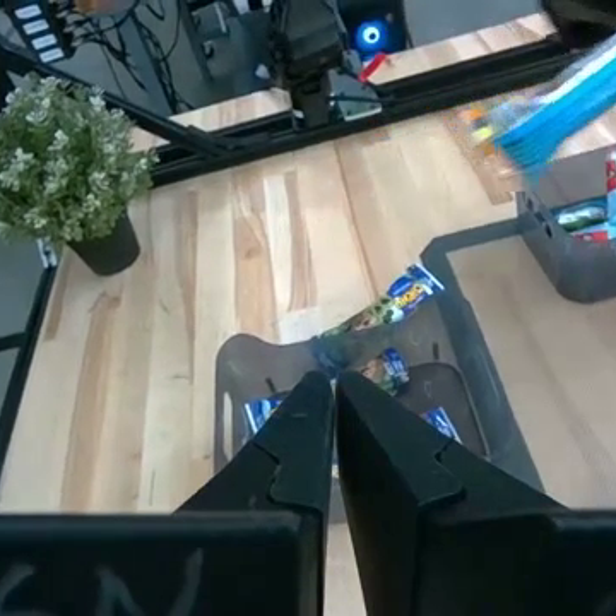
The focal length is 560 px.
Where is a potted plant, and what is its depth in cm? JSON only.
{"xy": [50, 165], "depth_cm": 51.0}
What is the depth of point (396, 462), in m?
0.07
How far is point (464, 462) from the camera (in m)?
0.07
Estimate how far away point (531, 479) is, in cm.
39.2
